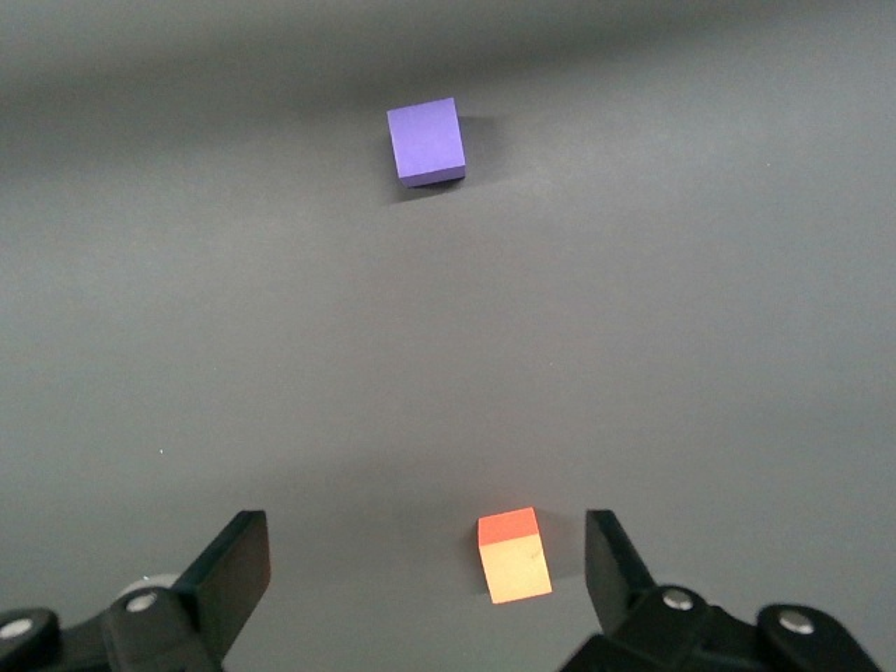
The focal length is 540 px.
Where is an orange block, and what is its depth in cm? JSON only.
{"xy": [511, 552], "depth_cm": 53.6}
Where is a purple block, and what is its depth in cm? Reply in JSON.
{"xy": [427, 146], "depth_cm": 49.2}
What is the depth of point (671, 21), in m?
0.518
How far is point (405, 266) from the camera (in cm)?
55.6
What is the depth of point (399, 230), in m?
0.551
